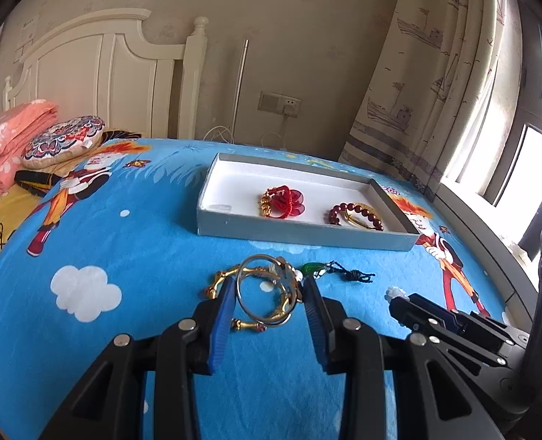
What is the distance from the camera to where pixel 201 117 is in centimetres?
89.4

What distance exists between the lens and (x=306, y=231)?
243 millimetres

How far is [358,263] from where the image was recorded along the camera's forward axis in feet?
0.82

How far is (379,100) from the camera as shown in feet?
2.08

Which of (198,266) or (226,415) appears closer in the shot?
(226,415)

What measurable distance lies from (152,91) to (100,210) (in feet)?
2.65

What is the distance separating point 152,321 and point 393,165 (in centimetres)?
81.4

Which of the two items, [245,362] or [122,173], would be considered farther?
[122,173]

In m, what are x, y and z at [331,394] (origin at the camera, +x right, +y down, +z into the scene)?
(0.045, 0.128, 0.125)

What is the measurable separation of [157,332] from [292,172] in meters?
0.32

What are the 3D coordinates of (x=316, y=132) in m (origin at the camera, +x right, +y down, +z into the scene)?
(0.211, -0.408, 0.976)

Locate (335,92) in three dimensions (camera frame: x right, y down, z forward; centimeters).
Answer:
(28.8, -57.5, 86.8)

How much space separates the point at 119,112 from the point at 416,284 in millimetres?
1192

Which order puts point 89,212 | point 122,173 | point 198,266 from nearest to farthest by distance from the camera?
point 198,266
point 89,212
point 122,173

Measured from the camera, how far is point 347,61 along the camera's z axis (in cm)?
77.5

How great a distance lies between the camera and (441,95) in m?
0.43

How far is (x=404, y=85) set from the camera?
558 mm

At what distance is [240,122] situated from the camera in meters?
0.93

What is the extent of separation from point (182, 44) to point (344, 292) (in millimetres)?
998

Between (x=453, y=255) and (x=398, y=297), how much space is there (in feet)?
0.92

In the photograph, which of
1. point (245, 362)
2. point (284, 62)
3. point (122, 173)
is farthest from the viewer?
point (284, 62)

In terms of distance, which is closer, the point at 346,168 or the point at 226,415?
the point at 226,415

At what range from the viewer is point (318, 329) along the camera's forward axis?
84mm
